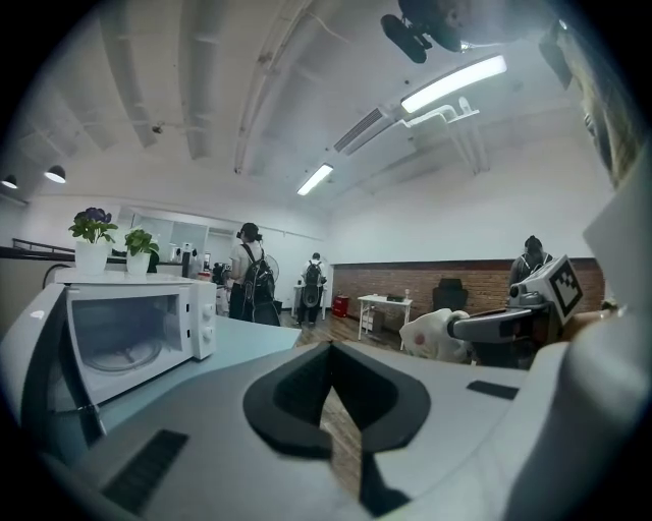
estimated depth of pixel [352, 195]:
3.76 m
depth at pixel [324, 325]:
3.13 m
the cup at [434, 335] or pixel [337, 338] in front:
the cup at [434, 335]
pixel [376, 247] z-depth:
3.26 m
pixel [273, 226] distance to camera:
3.85 m
pixel [251, 206] distance to camera:
3.52 m
